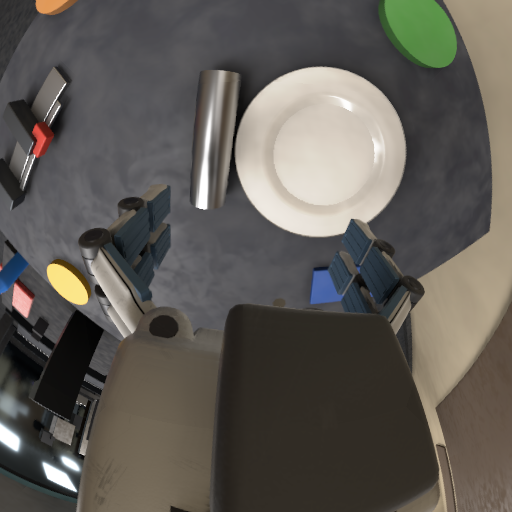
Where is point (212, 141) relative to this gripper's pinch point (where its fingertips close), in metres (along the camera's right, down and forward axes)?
(-0.033, -0.066, -0.004)

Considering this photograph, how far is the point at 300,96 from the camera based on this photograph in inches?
5.50

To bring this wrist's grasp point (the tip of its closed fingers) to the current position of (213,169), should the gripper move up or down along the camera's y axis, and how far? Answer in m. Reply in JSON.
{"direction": "up", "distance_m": 0.049}

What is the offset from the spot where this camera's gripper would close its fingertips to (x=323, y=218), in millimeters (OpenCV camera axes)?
(64, -19, 57)

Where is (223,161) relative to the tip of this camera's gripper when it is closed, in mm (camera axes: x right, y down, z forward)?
(-26, -56, 10)

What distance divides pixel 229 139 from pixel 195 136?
26mm

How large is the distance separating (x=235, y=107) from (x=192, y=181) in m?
0.068

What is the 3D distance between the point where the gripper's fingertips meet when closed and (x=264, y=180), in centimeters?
6.0

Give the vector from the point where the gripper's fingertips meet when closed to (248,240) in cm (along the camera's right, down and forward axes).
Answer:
(-0.9, 0.0, 8.6)

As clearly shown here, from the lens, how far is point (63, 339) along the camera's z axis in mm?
378

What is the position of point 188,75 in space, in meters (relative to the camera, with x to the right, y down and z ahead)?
(-0.055, -0.148, 0.135)

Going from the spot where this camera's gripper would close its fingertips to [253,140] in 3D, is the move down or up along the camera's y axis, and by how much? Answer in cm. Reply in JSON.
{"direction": "up", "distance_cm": 7.6}

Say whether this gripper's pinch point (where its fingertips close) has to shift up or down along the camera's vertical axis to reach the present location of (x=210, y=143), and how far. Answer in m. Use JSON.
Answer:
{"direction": "up", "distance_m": 0.065}

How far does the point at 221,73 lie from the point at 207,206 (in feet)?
0.346

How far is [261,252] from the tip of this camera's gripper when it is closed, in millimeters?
96

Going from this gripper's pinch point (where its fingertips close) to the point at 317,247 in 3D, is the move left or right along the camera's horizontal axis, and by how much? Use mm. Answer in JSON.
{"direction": "right", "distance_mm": 67}

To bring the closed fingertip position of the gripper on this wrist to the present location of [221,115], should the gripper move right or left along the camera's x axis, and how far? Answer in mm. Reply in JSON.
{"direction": "left", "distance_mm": 26}

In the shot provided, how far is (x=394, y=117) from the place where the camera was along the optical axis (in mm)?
142

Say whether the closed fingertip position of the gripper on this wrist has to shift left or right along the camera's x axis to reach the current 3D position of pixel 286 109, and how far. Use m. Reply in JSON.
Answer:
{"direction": "right", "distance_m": 0.022}

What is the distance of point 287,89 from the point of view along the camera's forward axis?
5.37 inches
